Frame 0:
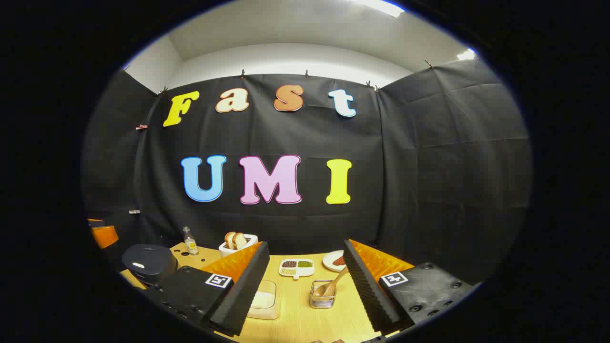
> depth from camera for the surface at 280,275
Roughly 52.6 centimetres from the viewpoint.
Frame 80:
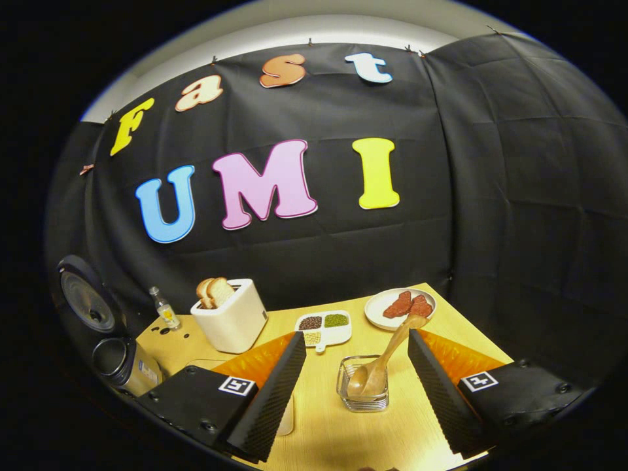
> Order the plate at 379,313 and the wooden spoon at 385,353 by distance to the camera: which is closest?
The wooden spoon is closer to the camera.
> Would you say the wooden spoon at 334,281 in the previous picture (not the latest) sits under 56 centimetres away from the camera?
Yes
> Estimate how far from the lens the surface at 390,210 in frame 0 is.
Its depth is about 95.7 centimetres.
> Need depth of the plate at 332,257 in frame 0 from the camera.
It's 67.1 centimetres away.
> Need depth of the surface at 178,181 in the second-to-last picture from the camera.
The surface at 178,181 in the second-to-last picture sits about 72.1 centimetres away.
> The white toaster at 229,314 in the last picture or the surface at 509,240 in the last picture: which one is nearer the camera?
The nearer one is the white toaster at 229,314 in the last picture.
